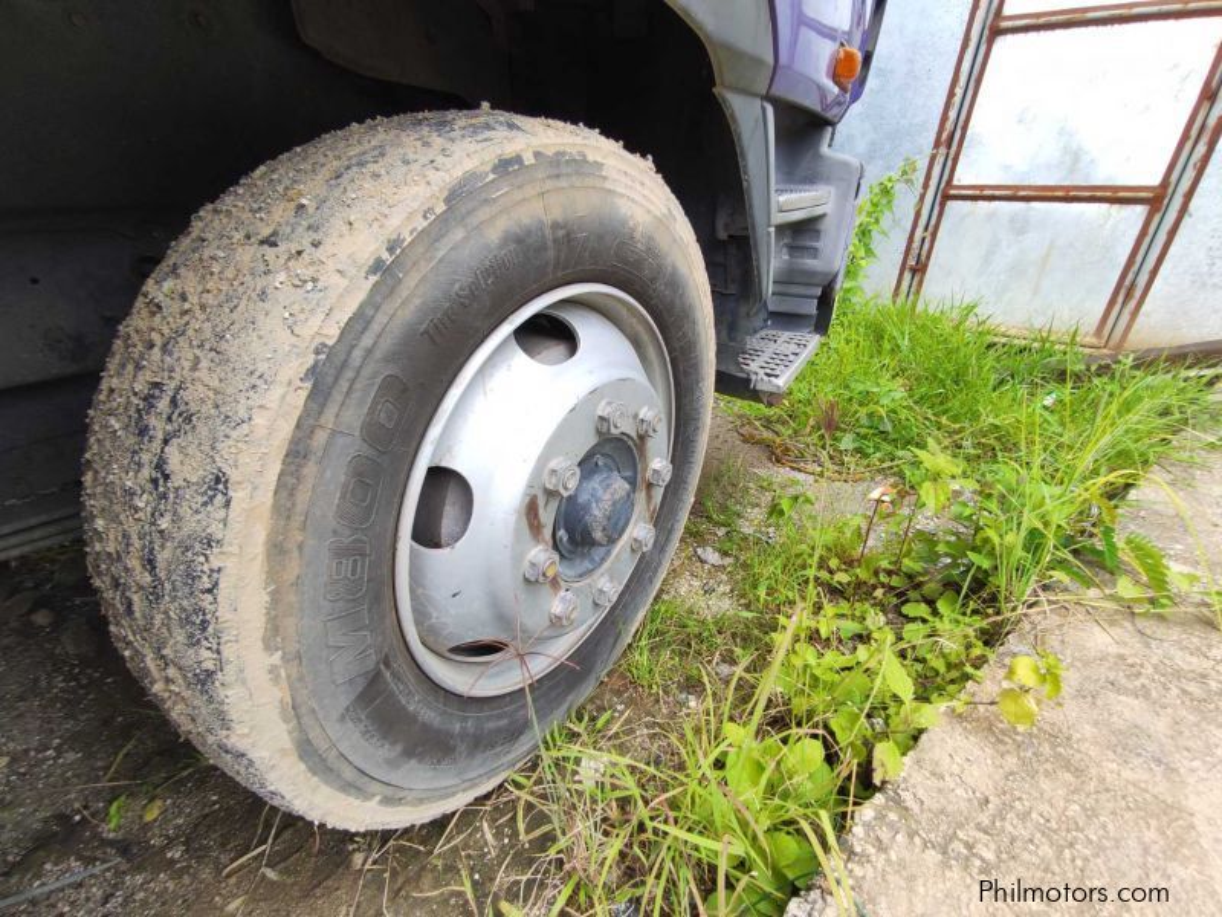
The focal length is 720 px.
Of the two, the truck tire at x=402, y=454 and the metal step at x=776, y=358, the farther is the metal step.
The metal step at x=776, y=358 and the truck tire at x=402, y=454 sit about 105.4 cm from each other.
